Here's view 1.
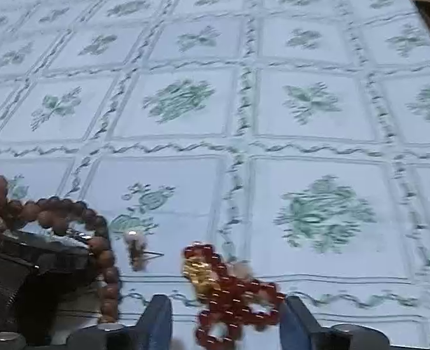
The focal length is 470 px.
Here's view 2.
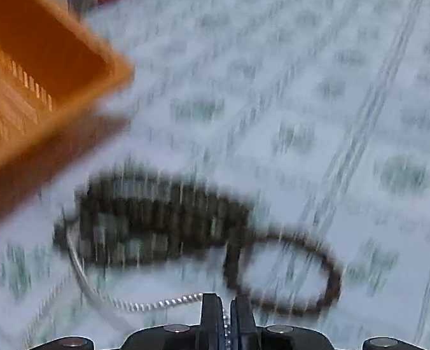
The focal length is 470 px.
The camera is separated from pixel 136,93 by 41.5 cm.
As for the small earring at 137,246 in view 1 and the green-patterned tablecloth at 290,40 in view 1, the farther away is the green-patterned tablecloth.
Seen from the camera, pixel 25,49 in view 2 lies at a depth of 37.3 cm.
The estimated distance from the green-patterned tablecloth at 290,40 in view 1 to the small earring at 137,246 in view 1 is 24.2 cm.
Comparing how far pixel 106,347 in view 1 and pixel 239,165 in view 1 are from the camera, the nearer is pixel 106,347 in view 1.
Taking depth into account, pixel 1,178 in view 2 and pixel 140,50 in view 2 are 23.7 cm apart.
